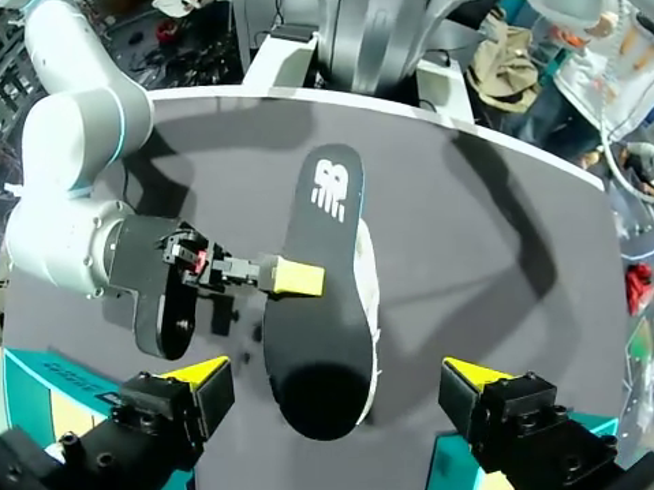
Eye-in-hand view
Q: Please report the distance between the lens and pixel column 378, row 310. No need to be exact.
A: Roughly 436 millimetres.
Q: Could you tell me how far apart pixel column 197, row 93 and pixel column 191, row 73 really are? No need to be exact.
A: ~1300 millimetres
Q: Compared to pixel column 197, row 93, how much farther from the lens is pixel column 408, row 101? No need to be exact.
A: 344 millimetres.
